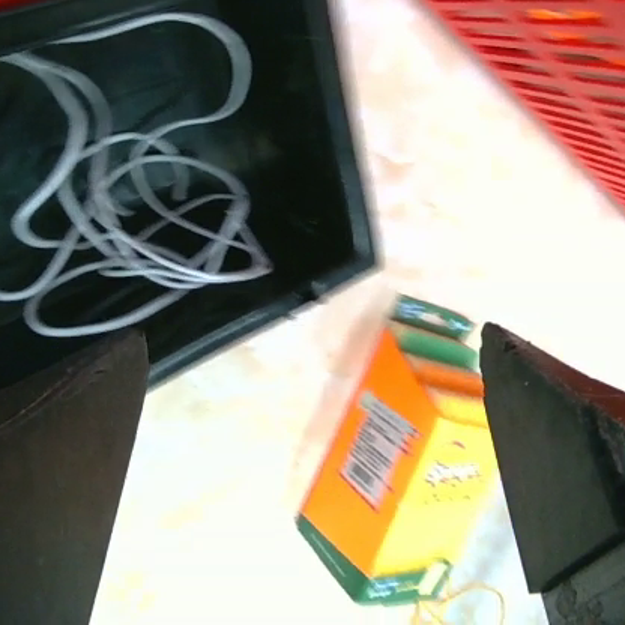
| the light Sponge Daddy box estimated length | 15.9 cm. |
